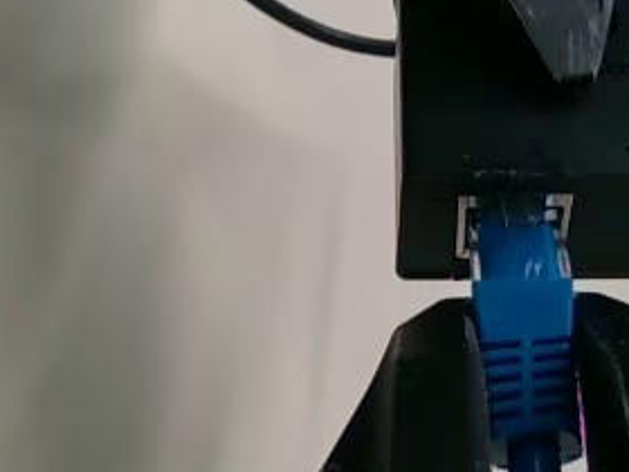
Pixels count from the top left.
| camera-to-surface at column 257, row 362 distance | 26.9 centimetres |
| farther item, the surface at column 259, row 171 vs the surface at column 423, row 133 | the surface at column 259, row 171 |
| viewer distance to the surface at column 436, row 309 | 9.0 centimetres |
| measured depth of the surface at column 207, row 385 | 25.0 centimetres |
